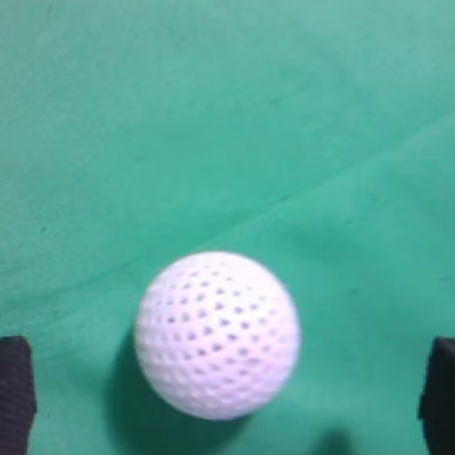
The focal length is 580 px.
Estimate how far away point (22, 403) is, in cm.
9.3
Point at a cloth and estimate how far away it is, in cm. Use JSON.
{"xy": [377, 132], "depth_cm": 17.0}
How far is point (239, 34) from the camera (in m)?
0.17
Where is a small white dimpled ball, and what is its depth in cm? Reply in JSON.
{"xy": [218, 326], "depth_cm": 12.6}
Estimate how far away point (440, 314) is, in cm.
16.8
